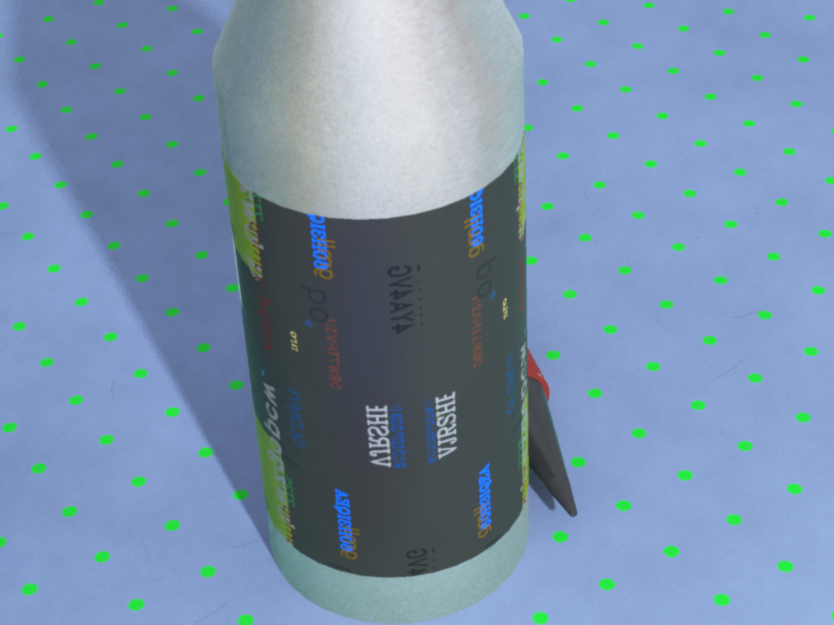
* **range the surface at column 463, row 569 to the surface at column 425, row 201:** 102 mm
* **viewer distance to the surface at column 371, row 522:** 433 mm
* **distance from the surface at column 155, row 292 to the surface at column 304, row 188:** 179 mm
